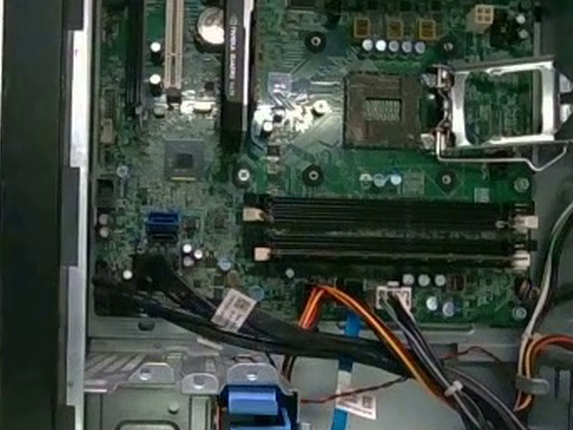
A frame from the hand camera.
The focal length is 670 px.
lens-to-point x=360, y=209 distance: 0.372 m
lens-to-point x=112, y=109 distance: 0.366 m
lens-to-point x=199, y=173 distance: 0.368 m
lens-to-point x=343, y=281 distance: 0.362 m
